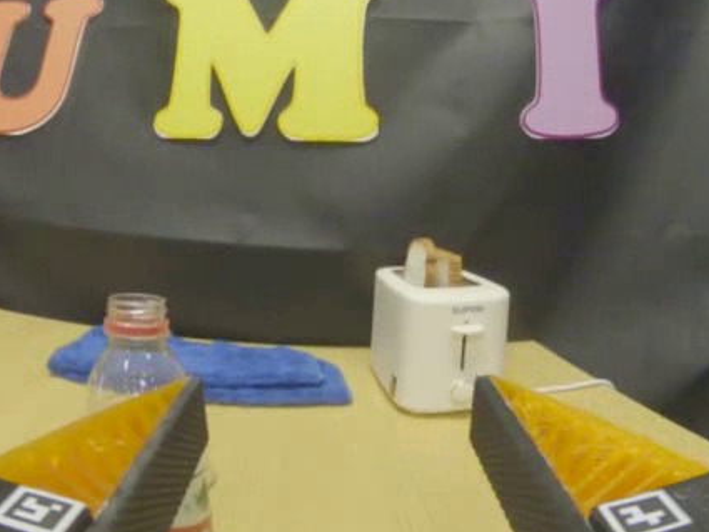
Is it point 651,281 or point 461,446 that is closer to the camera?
point 461,446

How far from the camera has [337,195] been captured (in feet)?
2.542

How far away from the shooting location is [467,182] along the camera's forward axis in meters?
0.760

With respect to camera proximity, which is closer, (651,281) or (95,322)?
(651,281)

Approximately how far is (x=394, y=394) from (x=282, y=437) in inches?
5.87

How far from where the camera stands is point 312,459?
1.649 feet

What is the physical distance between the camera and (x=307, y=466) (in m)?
0.490

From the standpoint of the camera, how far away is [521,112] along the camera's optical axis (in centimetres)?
72.5

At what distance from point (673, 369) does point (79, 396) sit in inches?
32.20

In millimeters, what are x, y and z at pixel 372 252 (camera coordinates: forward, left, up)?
(793, -27, 22)

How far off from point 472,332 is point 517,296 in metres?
0.265

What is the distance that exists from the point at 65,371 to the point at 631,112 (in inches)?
34.78

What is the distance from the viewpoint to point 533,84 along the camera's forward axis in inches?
28.09

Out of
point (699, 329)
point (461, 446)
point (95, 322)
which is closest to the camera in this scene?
point (461, 446)

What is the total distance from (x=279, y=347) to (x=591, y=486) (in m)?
0.701

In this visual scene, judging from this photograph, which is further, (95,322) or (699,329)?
(95,322)

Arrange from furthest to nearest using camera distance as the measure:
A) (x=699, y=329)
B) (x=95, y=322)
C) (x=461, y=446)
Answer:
(x=95, y=322)
(x=699, y=329)
(x=461, y=446)

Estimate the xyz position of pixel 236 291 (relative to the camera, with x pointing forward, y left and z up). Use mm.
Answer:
(820, 182, -49)

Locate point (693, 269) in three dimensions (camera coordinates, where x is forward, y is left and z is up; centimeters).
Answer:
(69.6, -50.7, -3.5)

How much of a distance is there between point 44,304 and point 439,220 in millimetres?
709

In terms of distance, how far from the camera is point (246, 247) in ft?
2.601

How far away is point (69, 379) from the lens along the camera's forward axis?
0.598 metres

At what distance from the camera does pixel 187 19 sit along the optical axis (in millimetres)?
756
